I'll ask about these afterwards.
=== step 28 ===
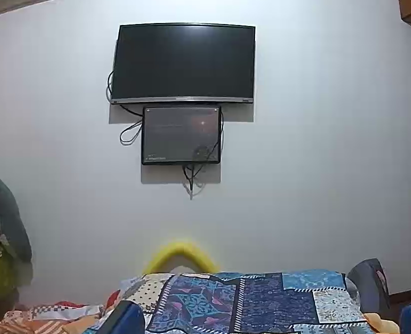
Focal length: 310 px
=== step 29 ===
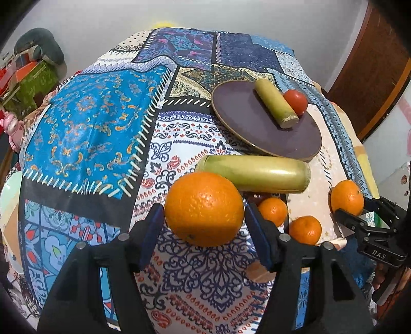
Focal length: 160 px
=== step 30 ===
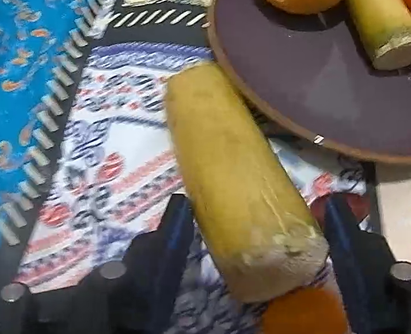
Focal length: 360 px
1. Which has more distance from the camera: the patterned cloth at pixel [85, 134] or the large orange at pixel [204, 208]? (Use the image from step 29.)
the patterned cloth
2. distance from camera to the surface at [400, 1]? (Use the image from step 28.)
1.6 m
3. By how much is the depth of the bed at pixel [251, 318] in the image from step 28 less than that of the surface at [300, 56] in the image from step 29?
0.5 m
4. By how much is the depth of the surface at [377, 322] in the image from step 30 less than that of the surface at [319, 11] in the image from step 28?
1.5 m
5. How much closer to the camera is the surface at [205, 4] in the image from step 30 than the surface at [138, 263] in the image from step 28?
1.3 m
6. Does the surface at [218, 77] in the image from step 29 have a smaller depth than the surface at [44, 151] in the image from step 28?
yes
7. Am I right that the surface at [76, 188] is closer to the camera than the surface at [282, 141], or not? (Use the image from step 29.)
yes
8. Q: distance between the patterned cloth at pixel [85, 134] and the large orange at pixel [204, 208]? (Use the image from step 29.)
0.2 m
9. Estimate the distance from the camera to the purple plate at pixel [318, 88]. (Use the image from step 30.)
0.2 m
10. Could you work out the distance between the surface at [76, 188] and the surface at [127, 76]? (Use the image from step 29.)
0.2 m
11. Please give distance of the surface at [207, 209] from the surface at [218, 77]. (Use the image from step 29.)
0.3 m
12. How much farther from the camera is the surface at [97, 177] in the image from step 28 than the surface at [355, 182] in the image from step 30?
1.4 m
